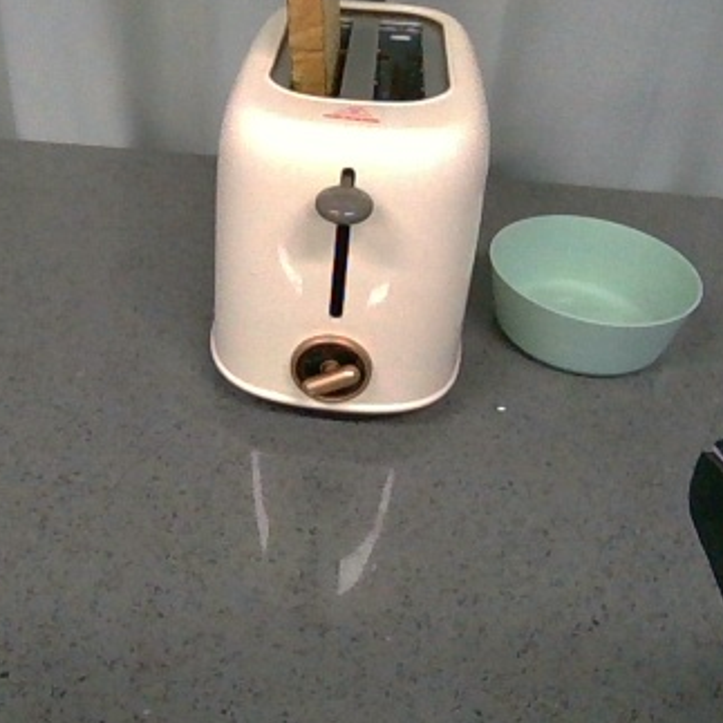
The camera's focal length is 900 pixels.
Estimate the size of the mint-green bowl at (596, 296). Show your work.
Real size ≈ 11.3 cm
Opposite edges: (495, 295), (701, 295)
Apparent size = 701 - 495 = 206 px
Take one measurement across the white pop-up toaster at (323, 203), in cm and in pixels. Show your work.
Real size ≈ 11.9 cm
Opposite edges: (217, 193), (477, 219)
Apparent size = √((477 - 217)² + (219 - 193)²) = 261 px
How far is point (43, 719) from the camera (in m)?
0.32
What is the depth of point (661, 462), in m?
0.44
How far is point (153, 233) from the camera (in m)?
0.64
